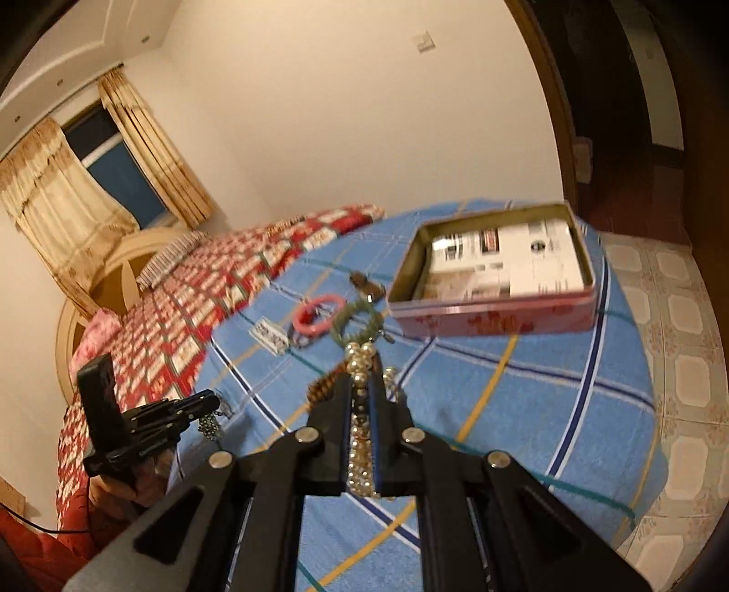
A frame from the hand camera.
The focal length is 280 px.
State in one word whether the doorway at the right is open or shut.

Open

Estimate how far from the lens the cloth at <546, 410> is.

Roughly 16.1 centimetres.

Of point <528, 393> and the open pink tin at <492, 319>, which sits deeper in the scene?

The open pink tin at <492, 319>.

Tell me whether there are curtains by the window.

Yes, there are curtains hanging by the window.

Estimate how far the gold beads at <209, 425> lies from point <452, 465> in the physical scene.

Roughly 28.6 centimetres.

how far away is the open pink tin at <492, 319> from the cloth at <546, 410>

Roughly 9.2 centimetres.

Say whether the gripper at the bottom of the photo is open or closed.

The gripper is open, with a gap between its two jaws.

